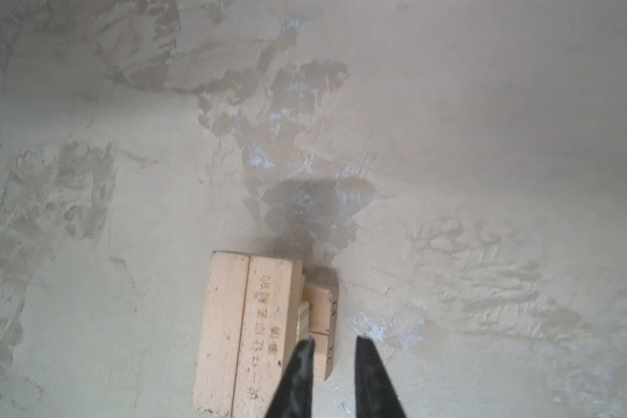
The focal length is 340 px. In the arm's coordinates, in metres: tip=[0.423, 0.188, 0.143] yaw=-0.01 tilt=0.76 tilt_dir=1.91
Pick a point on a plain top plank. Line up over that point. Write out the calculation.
Plain top plank: at (214, 384)
Where the gripper would land: (392, 304)
Offset right in the picture ≈ -0.084 m
Offset up in the picture ≈ -0.032 m
Picture right, in the arm's axes = (cos(yaw), sin(yaw)) = (cos(-0.01), sin(-0.01)) = (1.000, -0.010)
Picture up, in the arm's axes = (-sin(yaw), cos(yaw)) = (0.010, 1.000)
Move = offset right × picture right + offset up × picture up = -0.084 × (1.000, -0.010) + (-0.032) × (0.010, 1.000) = (-0.084, -0.031) m
New position = tip + move = (0.423, 0.188) + (-0.084, -0.031) = (0.339, 0.157) m
Length of the move = √((-0.084)² + (-0.031)²) = 0.090 m
Lined up to begin with (within 0.02 m)? 0.090 ≥ 0.02, so no
